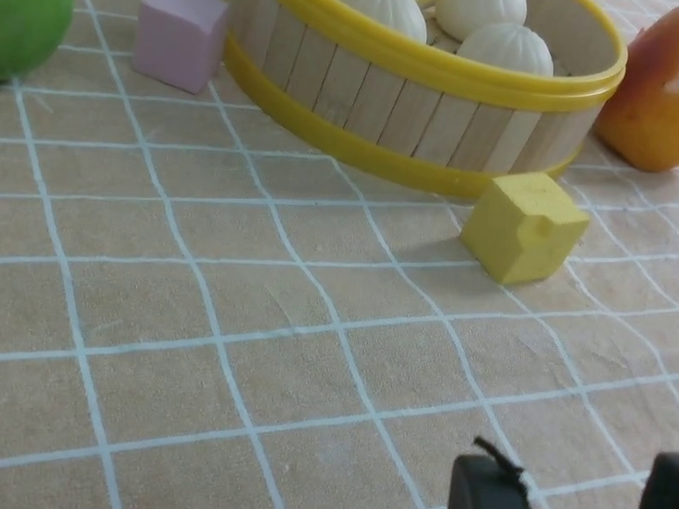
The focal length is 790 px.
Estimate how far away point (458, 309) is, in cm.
33.1
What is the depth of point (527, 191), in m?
0.344
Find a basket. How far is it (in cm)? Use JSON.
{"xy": [441, 121], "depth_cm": 36.3}
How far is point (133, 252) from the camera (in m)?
0.297
